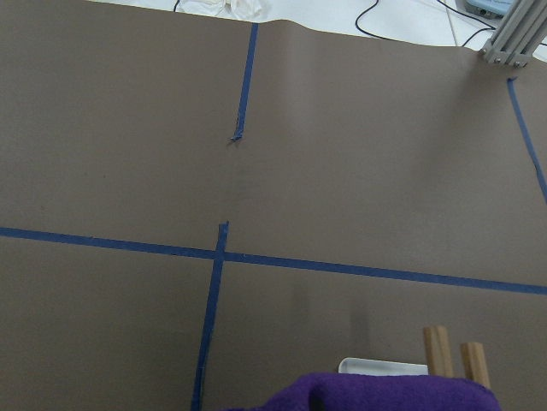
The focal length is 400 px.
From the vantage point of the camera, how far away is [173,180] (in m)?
0.457

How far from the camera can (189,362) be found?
360 millimetres

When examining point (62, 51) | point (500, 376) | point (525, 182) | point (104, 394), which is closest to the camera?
point (104, 394)

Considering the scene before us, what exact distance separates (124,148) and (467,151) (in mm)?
436

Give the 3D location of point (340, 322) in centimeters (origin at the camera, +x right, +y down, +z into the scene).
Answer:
(6.6, 11.3, 39.2)

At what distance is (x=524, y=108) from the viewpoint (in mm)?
579

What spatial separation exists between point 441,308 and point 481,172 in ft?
0.662

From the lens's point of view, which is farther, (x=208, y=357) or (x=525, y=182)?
(x=525, y=182)

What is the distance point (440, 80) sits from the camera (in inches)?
23.32

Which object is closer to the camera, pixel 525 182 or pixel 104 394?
pixel 104 394

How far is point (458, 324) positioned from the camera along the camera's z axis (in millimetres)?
403

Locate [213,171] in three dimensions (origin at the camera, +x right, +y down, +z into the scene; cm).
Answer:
(-7.1, -4.3, 46.8)

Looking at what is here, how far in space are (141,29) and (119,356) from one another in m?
0.459

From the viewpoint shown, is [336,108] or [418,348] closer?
[418,348]

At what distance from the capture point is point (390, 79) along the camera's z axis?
0.582 m

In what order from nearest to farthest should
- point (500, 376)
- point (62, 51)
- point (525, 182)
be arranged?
1. point (500, 376)
2. point (525, 182)
3. point (62, 51)

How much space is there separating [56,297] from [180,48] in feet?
1.234

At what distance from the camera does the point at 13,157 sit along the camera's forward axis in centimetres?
45.1

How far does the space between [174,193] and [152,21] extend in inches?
12.15

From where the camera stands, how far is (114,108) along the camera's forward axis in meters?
0.502

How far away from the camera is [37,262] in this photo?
0.393 meters

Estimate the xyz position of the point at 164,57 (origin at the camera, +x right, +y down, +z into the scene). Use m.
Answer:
(-0.153, -0.210, 0.558)
